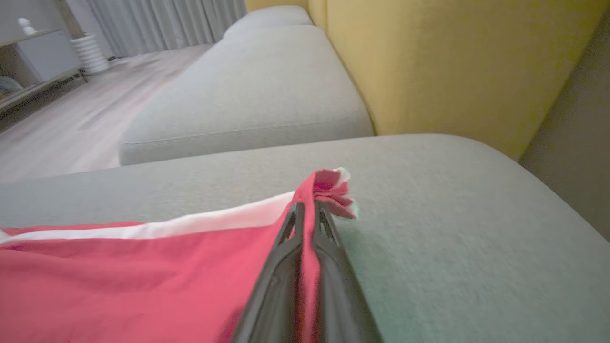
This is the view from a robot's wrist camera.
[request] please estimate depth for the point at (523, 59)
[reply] 345 millimeters
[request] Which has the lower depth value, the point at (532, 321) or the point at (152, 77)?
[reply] the point at (532, 321)
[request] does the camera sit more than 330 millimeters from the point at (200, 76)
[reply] yep
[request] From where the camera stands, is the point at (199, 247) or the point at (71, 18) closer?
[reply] the point at (199, 247)
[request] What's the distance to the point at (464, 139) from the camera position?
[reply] 334 millimeters
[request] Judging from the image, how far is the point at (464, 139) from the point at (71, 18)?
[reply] 3632 millimeters
